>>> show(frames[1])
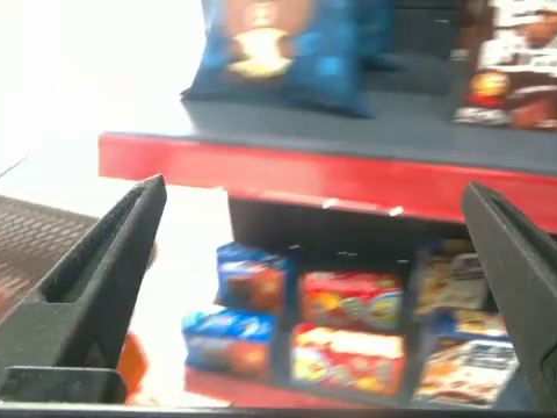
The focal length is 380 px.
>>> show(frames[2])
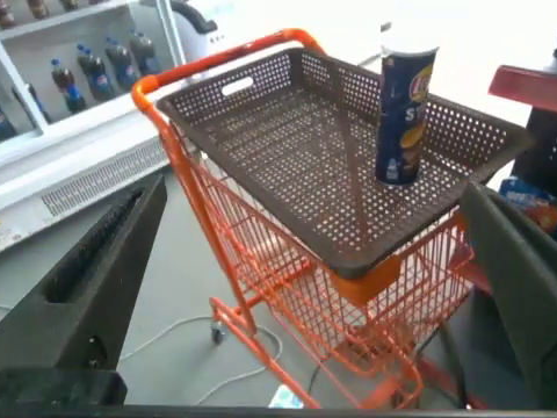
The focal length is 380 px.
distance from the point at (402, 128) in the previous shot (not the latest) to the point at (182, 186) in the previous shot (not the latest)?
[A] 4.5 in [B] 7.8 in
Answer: [B]
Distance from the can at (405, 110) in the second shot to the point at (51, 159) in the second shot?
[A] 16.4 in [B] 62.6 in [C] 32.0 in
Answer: [B]
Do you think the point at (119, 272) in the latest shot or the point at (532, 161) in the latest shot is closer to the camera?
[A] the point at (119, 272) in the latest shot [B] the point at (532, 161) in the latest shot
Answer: [A]
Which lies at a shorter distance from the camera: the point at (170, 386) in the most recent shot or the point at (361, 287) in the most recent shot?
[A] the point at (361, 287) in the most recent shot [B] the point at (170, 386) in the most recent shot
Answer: [A]
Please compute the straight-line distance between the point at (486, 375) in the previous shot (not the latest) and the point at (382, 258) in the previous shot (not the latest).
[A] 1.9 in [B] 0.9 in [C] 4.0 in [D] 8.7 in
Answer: [D]
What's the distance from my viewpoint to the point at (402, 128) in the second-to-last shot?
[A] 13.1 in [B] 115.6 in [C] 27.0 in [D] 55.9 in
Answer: [A]
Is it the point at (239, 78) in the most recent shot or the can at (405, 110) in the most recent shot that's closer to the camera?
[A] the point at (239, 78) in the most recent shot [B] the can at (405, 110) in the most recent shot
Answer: [B]
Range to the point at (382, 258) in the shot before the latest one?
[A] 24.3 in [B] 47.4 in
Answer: [A]
